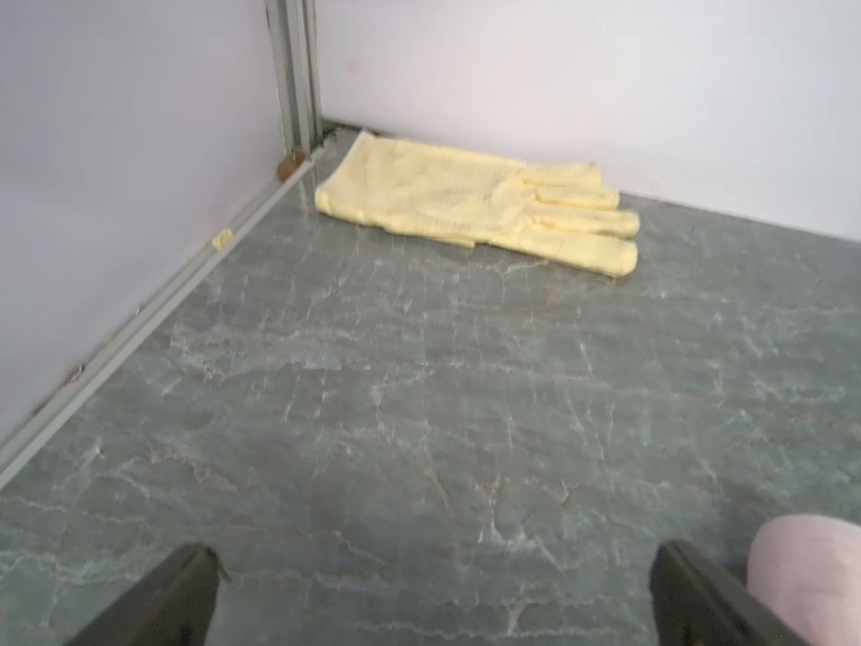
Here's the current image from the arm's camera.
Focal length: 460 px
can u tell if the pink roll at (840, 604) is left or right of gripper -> Right, no doubt.
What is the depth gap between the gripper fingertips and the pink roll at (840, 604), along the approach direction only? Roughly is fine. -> 0.03 metres from the fingertips.
